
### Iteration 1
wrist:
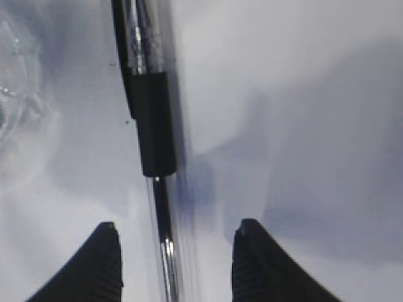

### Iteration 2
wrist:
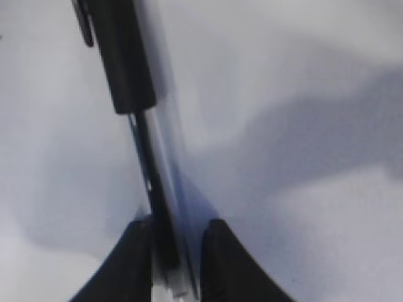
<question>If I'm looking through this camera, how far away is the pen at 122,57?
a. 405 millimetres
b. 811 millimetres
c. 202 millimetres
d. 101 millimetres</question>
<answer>d.</answer>
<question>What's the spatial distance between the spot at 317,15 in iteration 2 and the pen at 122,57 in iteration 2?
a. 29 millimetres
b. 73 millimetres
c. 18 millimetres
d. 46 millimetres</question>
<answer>d.</answer>
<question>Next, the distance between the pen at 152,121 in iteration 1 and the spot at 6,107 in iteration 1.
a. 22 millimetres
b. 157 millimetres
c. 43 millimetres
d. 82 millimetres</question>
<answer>c.</answer>
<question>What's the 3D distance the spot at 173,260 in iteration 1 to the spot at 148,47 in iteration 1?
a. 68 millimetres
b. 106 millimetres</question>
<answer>a.</answer>
